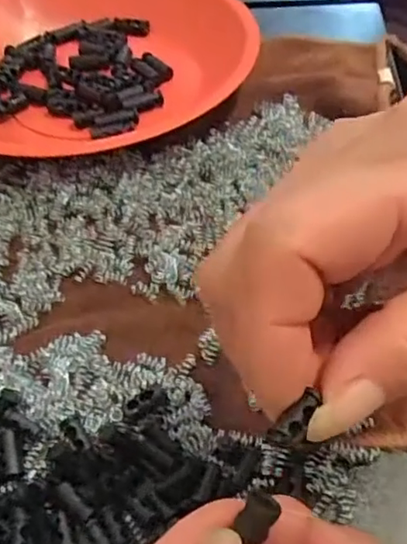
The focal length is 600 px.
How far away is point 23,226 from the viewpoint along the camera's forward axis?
1.037 feet

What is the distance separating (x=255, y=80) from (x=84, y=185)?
128 mm

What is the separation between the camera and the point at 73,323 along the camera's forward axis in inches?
10.94

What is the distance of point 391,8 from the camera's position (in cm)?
67.9

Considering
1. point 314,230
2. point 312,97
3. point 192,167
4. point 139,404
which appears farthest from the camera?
point 312,97

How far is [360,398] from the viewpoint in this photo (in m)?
0.139

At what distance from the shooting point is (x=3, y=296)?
28.9 cm

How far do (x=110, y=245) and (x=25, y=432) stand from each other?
104mm

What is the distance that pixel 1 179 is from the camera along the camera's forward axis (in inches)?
13.35

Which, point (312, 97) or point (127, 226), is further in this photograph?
point (312, 97)

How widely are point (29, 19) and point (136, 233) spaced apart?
0.208 metres

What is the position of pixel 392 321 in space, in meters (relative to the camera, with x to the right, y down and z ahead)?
(0.046, 0.012, 0.141)

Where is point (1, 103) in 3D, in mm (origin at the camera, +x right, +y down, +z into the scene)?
(-120, -100, 372)

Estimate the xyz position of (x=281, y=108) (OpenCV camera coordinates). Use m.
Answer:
(0.045, -0.093, 0.348)

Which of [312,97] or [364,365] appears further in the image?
[312,97]

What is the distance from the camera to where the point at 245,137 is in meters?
0.333

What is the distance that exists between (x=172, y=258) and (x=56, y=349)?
0.228ft

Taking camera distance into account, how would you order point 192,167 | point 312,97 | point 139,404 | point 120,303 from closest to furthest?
point 139,404 < point 120,303 < point 192,167 < point 312,97

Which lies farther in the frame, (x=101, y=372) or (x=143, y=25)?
(x=143, y=25)

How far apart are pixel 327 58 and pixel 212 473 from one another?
26.8cm

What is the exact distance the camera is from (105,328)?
27.4cm

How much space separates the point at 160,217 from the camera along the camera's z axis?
31.0 cm

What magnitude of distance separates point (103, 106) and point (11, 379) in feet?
0.576
